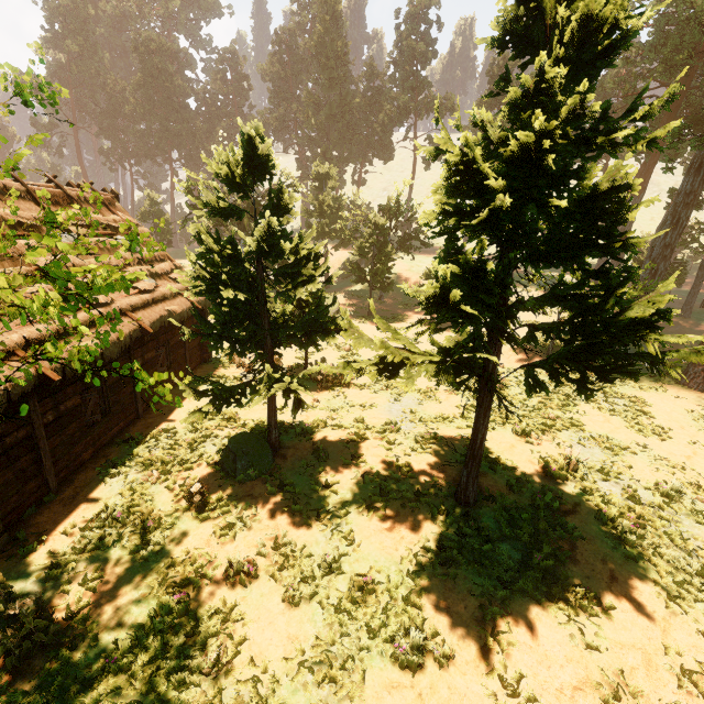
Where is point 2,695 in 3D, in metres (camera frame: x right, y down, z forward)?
(-5.53, 5.44, 5.57)

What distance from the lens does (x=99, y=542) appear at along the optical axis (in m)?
8.08

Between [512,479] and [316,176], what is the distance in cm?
3859

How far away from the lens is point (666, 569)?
7797 mm

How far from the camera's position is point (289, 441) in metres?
11.8

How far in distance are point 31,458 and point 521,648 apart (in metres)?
11.5

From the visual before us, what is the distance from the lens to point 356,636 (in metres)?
6.53

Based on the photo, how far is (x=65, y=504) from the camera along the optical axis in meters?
9.04

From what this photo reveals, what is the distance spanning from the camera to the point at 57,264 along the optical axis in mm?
3168

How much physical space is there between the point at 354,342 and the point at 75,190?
14.0 meters

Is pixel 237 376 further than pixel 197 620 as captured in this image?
Yes

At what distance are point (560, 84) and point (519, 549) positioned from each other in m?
9.03

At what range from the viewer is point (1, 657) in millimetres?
6035

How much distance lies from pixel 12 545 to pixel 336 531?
7.23 meters

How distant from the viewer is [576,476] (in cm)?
1046

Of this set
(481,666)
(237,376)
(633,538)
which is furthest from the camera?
(237,376)

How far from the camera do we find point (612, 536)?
338 inches

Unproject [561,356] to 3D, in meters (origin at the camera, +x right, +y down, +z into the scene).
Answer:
(4.28, 0.10, 7.20)

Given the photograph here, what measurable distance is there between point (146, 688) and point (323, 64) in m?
62.9

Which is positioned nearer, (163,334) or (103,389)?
(103,389)

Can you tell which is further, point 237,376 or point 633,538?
point 237,376

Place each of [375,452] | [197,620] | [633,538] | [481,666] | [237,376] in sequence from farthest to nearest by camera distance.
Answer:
[237,376], [375,452], [633,538], [197,620], [481,666]

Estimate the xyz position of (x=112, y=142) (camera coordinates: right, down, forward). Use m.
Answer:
(-38.02, -33.30, 55.94)
